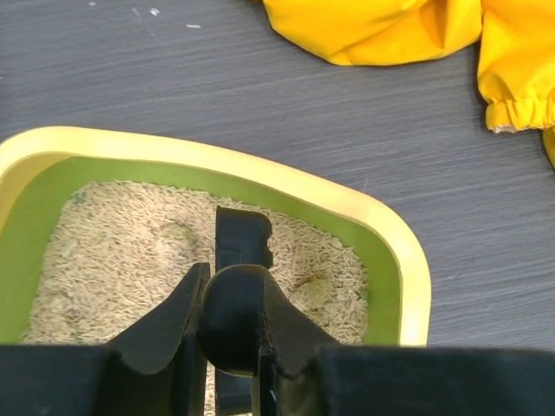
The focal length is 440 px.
Question: distance camera the black slotted plastic scoop seen at (240, 238)
Answer: 7.7in

Question: distance camera pixel (138, 102)
Answer: 15.1in

Question: distance camera pixel (227, 38)
Answer: 16.0in

Question: distance camera pixel (73, 185)
Answer: 12.1in

